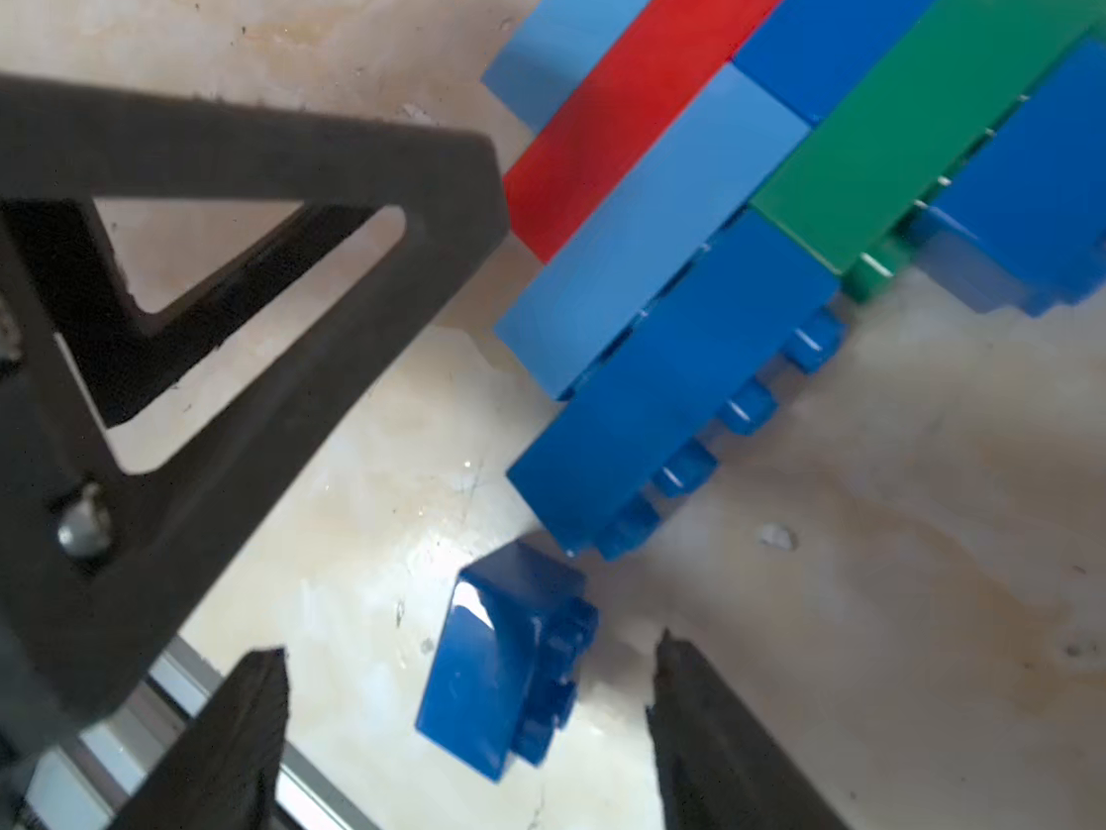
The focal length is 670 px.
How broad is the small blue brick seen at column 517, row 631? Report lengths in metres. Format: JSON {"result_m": 0.026}
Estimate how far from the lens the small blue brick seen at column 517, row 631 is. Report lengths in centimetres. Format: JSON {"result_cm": 12.1}
